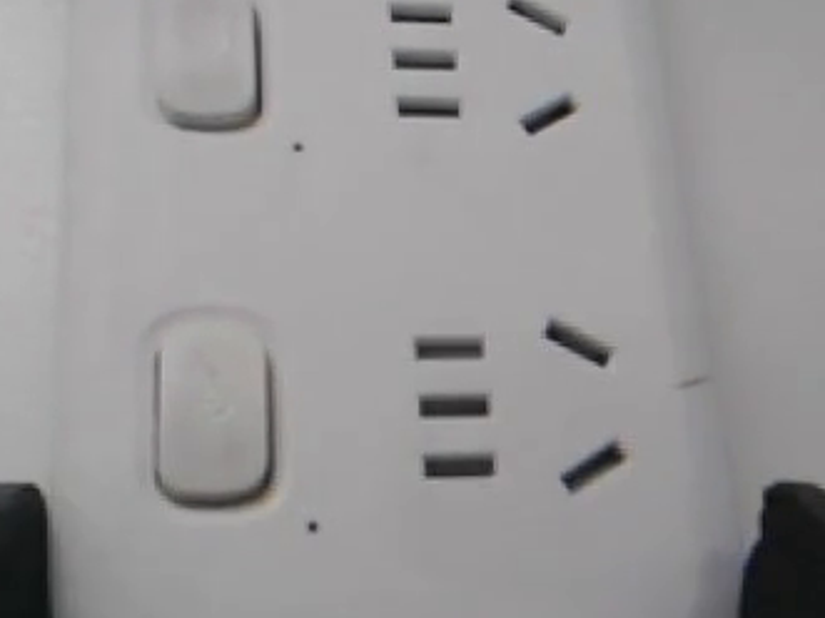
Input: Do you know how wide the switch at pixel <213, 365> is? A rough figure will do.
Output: 11 millimeters
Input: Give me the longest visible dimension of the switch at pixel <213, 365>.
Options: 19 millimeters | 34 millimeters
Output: 19 millimeters
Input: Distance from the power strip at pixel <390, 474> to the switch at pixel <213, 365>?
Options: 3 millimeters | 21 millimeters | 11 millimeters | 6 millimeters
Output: 21 millimeters
